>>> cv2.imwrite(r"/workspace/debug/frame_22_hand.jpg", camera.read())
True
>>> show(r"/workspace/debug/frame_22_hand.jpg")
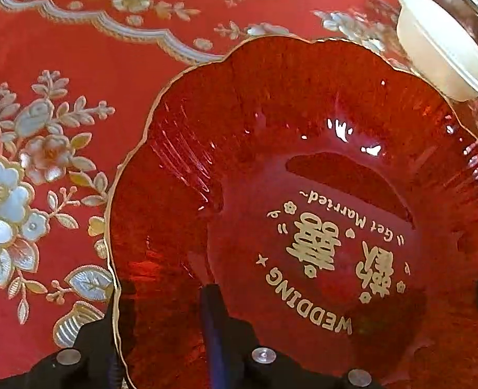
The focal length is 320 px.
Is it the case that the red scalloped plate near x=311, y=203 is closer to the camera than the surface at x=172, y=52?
Yes.
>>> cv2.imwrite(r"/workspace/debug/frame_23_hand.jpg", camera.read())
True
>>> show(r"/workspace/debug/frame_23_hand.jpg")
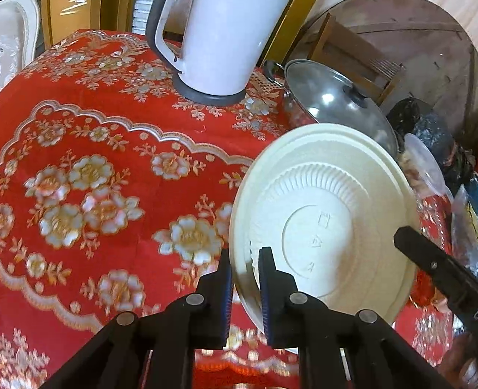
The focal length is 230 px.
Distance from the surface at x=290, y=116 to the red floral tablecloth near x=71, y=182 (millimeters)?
353
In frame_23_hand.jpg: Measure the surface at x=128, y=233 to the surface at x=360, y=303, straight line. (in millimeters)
237
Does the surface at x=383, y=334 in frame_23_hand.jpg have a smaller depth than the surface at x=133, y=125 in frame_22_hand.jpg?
Yes.
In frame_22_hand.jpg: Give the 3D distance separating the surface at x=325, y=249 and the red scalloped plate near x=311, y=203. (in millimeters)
23
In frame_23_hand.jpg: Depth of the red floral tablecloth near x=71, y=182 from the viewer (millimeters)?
233
